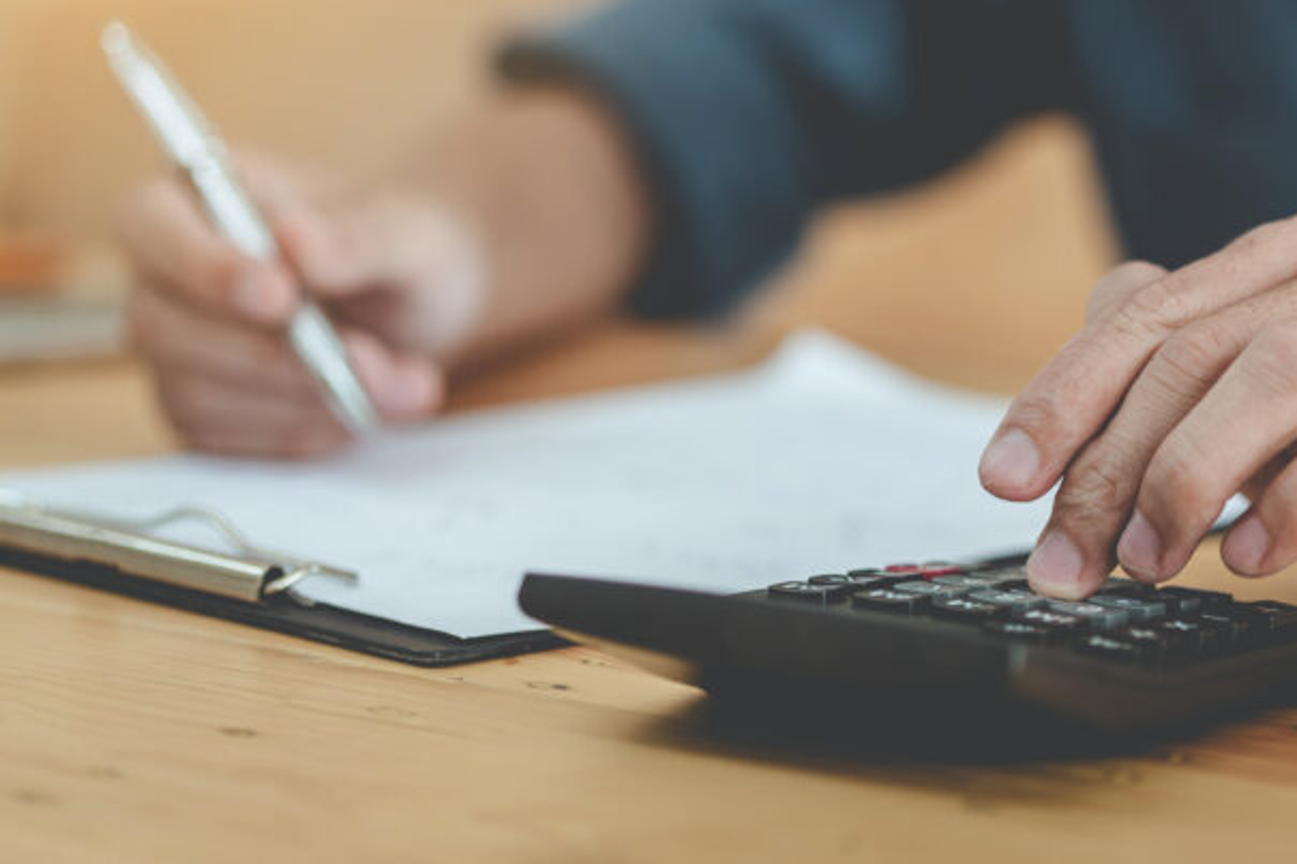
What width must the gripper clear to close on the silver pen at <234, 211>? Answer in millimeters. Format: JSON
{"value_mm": 10}
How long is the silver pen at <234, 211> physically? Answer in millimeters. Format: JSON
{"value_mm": 130}
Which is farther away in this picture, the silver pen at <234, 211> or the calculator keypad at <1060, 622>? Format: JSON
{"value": "silver pen"}
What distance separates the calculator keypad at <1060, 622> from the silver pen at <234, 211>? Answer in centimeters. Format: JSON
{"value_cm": 31.3}
